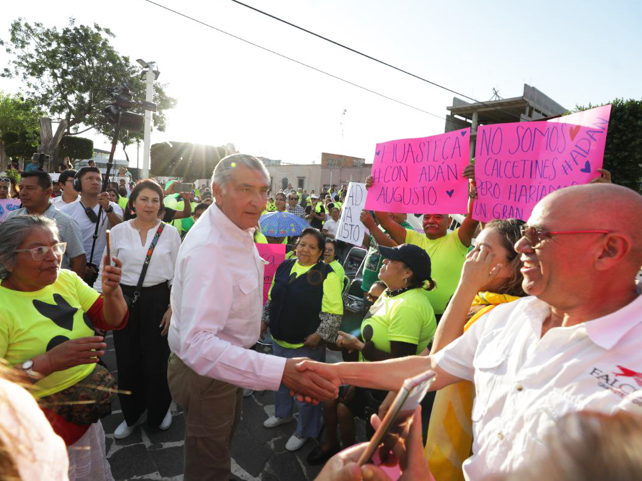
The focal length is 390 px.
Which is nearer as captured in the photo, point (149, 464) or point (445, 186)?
point (149, 464)

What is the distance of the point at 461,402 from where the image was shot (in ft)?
6.41

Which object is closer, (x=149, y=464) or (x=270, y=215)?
(x=149, y=464)

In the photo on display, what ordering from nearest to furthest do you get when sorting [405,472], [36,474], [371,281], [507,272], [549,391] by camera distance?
[36,474], [405,472], [549,391], [507,272], [371,281]

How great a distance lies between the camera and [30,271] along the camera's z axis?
6.60 ft

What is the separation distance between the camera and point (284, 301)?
3.60 meters

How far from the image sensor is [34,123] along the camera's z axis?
26498 mm

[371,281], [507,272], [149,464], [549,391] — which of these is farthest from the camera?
[371,281]

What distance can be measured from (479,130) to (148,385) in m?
3.82

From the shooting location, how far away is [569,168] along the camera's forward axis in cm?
298

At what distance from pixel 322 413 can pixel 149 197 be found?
2.57m

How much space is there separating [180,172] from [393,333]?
21912 mm

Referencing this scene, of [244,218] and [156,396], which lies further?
[156,396]

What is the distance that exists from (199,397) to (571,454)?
2.05m

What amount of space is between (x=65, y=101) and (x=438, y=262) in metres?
29.1

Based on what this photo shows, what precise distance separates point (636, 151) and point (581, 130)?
780 inches

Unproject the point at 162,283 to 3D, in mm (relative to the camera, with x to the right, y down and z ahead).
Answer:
(-1471, 402, 3623)

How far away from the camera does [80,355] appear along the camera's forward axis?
1923 mm

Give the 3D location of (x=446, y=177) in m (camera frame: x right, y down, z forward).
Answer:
(1.20, -0.61, 3.73)

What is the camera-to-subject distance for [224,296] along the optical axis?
6.91 ft

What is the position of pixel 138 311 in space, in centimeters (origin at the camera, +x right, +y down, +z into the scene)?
(-164, 64, 351)

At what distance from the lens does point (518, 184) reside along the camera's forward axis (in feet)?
10.8

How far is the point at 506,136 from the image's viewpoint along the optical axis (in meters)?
3.40
